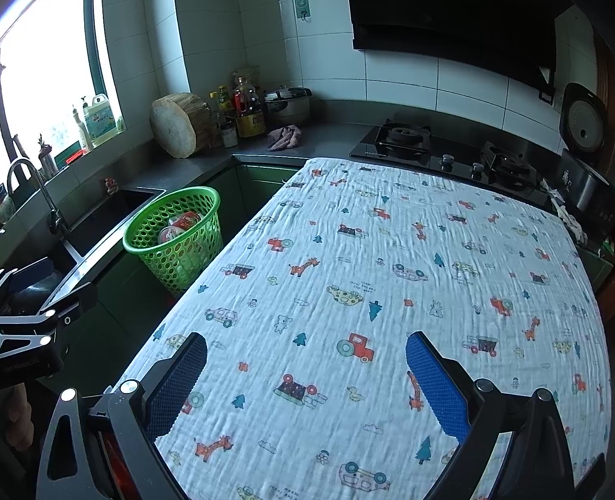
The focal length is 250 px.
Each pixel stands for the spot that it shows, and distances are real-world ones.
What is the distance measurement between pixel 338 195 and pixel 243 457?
50.5cm

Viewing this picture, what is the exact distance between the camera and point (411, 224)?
0.441 metres

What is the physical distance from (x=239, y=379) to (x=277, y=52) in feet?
4.515

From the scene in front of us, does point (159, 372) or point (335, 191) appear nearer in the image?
point (159, 372)

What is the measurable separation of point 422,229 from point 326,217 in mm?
187

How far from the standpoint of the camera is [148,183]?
2.636ft

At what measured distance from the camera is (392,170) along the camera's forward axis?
24.73 inches

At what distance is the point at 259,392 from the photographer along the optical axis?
0.244 meters

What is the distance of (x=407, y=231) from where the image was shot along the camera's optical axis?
427 millimetres

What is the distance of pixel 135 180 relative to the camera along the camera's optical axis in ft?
2.850

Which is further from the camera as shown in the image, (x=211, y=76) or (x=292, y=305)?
(x=211, y=76)

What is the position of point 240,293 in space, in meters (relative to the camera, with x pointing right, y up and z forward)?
(-0.099, -0.064, 0.355)

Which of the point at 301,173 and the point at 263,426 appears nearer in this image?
the point at 263,426

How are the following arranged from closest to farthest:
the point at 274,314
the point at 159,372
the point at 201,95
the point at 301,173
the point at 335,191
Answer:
the point at 159,372, the point at 274,314, the point at 335,191, the point at 301,173, the point at 201,95

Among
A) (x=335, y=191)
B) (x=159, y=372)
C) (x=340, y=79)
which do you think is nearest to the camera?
(x=159, y=372)

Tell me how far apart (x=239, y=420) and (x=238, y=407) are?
0.016 meters

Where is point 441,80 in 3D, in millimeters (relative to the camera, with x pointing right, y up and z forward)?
(576, 742, 772)

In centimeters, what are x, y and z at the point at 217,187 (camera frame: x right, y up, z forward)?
(-33.0, 23.3, 86.1)

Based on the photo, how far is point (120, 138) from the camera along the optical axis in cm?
82.1

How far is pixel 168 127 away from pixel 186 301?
2.923 ft

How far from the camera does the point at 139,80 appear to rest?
794 millimetres

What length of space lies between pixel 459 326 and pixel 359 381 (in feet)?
0.506

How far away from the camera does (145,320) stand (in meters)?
0.661
